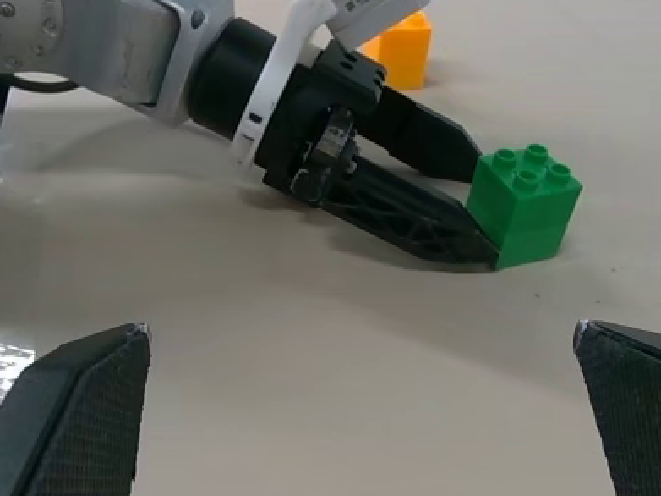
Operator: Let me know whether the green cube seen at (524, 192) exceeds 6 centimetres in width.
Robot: no
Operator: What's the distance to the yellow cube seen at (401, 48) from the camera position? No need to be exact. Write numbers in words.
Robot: thirty-six centimetres
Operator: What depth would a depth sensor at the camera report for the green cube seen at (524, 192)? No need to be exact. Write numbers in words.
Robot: twenty-five centimetres
